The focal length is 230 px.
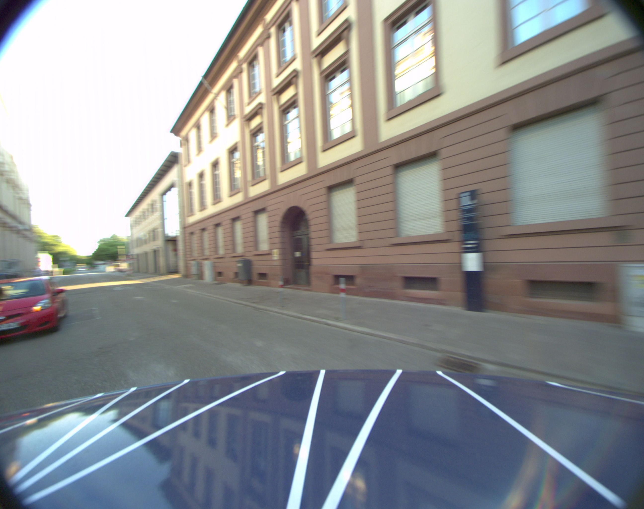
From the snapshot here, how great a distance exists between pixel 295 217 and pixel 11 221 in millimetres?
32493

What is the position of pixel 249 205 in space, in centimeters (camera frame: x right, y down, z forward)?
(-404, -279, 1240)

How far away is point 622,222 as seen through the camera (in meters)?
3.86

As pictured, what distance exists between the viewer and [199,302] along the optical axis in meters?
9.71

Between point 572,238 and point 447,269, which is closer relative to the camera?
point 572,238

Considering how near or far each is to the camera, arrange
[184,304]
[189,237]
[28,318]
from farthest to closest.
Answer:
1. [189,237]
2. [184,304]
3. [28,318]

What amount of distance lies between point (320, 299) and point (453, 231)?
4805 millimetres

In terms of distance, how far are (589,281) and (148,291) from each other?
1912cm

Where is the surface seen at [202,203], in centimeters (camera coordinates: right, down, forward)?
(-957, -421, 1792)

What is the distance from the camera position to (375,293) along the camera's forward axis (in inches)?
281

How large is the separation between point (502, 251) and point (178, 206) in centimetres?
2487

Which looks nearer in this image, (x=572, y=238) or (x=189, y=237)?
(x=572, y=238)

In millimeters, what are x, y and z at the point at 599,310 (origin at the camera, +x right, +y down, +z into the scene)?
(5028, 975, 4122)

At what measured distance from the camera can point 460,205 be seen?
17.1 ft

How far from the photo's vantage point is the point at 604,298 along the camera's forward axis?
400cm

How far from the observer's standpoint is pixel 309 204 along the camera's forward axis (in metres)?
9.13

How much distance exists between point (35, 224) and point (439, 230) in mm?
56180

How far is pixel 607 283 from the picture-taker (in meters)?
3.96

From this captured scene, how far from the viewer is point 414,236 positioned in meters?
6.50

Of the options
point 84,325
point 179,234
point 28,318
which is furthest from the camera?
point 179,234

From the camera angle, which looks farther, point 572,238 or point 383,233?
point 383,233

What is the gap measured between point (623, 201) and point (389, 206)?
4294 millimetres

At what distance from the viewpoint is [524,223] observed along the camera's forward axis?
16.0ft
